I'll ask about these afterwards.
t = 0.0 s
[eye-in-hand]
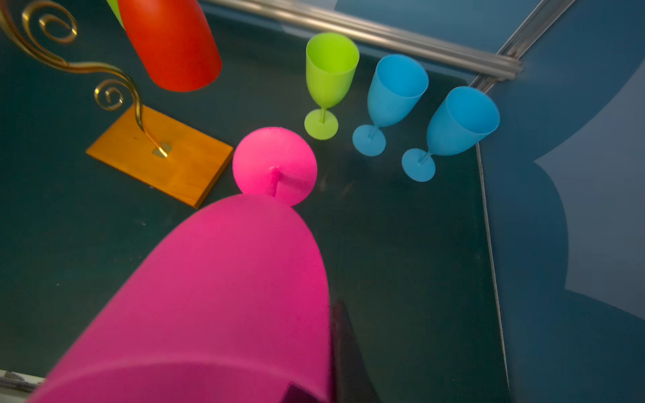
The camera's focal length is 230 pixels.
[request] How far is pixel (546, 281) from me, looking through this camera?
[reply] 371 mm
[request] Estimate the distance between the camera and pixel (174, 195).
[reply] 380 mm
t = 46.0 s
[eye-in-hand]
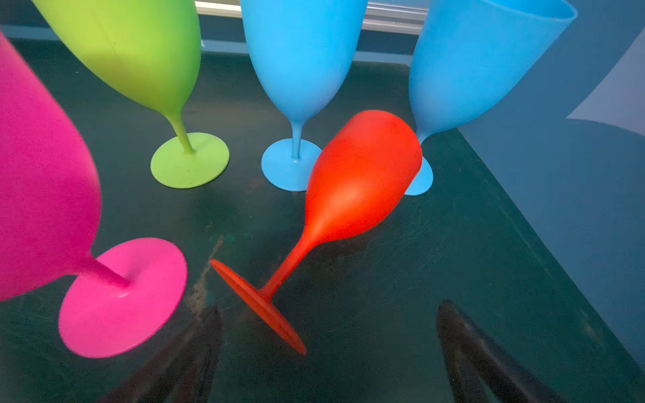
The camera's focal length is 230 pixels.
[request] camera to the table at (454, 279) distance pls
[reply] 203 mm
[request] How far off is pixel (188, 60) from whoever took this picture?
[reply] 157 mm
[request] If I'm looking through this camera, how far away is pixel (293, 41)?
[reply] 130 mm
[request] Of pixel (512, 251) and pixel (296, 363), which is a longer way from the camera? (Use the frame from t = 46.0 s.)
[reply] pixel (512, 251)
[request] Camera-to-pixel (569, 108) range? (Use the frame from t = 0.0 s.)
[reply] 384 mm
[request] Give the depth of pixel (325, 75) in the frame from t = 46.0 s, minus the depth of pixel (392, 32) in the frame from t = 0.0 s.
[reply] -371 mm
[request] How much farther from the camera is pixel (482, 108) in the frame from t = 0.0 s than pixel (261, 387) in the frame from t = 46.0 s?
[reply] 213 mm
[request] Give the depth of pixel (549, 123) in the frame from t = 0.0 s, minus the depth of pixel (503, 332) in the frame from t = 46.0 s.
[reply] 235 mm
